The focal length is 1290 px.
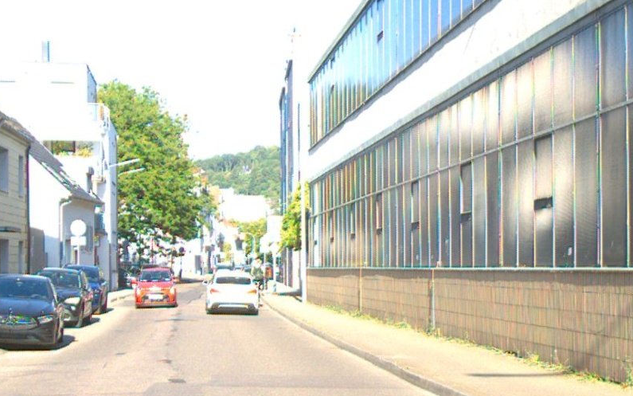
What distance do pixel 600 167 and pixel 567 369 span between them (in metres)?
2.77

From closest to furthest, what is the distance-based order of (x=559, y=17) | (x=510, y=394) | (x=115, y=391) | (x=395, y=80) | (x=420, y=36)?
(x=510, y=394), (x=115, y=391), (x=559, y=17), (x=420, y=36), (x=395, y=80)

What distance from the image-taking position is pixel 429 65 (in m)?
27.9

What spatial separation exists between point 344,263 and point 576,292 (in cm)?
2426

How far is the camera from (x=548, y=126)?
1912 cm

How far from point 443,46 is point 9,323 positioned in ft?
33.4

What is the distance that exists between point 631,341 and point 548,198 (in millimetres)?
4081

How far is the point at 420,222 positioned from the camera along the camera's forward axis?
2895 cm

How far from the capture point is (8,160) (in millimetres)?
44951

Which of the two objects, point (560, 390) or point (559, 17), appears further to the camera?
point (559, 17)

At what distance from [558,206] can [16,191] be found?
31.0 metres

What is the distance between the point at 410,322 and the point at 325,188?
1742 cm

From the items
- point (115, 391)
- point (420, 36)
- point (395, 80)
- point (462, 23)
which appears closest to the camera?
point (115, 391)

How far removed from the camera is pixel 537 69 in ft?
65.0

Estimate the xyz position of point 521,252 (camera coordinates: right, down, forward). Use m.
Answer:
(3.30, 0.85, 20.78)

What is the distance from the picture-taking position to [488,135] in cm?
2293

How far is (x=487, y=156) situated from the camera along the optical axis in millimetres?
22853

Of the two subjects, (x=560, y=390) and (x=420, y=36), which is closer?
(x=560, y=390)

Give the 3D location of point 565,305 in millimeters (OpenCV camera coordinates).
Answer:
(3476, 1434, 17980)

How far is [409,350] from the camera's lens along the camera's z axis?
917 inches

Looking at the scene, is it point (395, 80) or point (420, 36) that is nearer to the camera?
point (420, 36)

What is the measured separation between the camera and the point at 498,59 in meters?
22.1

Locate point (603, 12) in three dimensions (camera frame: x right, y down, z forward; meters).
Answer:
(3.70, -2.28, 16.85)
